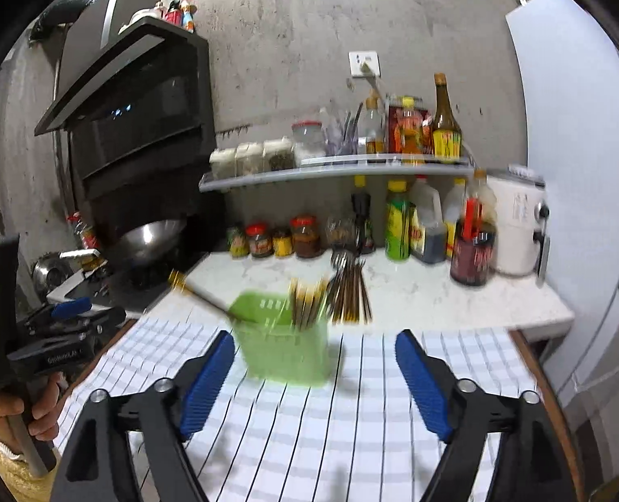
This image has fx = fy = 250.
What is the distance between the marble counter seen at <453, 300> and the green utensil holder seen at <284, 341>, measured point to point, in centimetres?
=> 42.6
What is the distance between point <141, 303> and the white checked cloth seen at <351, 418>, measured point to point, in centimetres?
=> 67.7
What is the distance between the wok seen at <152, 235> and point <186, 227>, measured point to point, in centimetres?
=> 19.8
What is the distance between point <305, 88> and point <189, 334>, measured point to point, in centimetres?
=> 76.6
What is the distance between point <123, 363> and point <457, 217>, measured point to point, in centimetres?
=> 94.3
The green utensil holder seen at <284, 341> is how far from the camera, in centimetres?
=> 32.5
